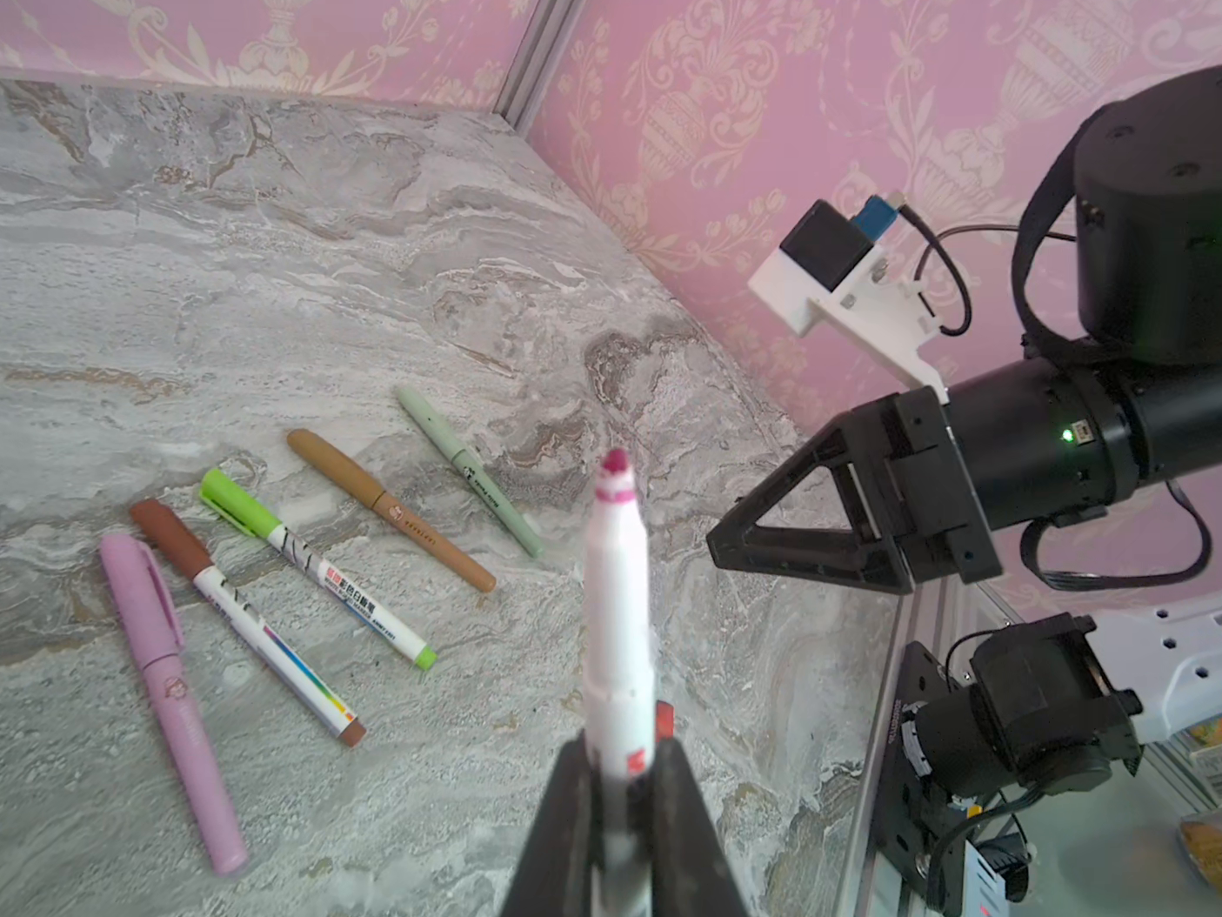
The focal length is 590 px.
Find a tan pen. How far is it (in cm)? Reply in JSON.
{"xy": [321, 455], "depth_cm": 32.6}
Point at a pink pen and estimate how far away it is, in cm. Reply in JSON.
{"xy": [136, 578], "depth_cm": 24.7}
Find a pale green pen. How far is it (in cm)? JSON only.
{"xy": [425, 415], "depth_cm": 38.2}
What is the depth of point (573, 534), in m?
0.406
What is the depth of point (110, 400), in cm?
29.4
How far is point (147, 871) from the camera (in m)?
0.208
